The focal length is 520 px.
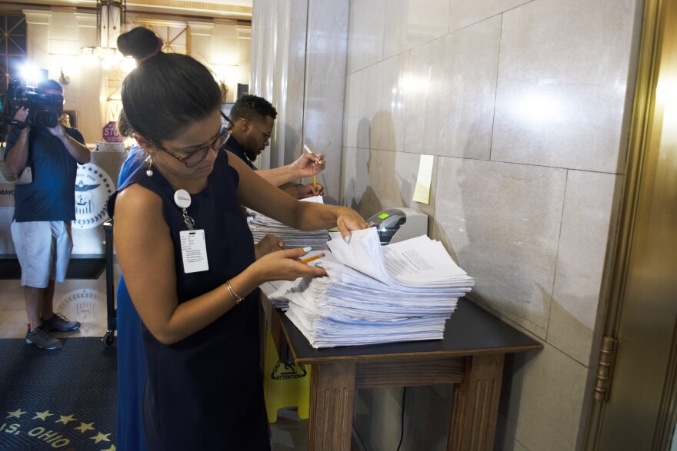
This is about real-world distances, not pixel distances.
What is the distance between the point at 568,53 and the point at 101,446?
8.20ft

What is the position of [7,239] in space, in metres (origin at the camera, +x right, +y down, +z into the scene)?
(-3.47, 0.15, 5.49)

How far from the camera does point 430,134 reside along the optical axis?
1837mm

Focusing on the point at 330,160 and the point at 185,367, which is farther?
the point at 330,160

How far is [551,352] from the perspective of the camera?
1226mm

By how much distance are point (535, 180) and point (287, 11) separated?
2103mm

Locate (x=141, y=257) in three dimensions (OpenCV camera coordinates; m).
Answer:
(-0.41, 0.07, 1.08)

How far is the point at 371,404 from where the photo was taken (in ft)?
7.77

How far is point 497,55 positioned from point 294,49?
5.67 feet

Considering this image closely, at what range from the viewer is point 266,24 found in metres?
3.16

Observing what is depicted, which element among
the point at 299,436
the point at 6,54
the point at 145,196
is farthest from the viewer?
the point at 6,54

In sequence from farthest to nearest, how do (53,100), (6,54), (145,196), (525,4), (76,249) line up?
(6,54)
(76,249)
(53,100)
(525,4)
(145,196)

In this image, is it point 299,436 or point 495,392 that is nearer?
point 495,392

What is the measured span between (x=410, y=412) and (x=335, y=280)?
102 centimetres

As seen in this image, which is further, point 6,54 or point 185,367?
point 6,54

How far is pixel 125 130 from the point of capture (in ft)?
5.85

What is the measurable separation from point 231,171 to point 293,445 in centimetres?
172

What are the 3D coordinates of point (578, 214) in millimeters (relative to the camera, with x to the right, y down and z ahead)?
(519, -23, 1131)

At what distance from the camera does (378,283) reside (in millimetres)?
1184

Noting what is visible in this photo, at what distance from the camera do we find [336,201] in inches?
121

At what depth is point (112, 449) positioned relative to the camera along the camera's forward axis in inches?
95.0

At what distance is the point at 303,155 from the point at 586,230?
1439 mm

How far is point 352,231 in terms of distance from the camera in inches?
52.7
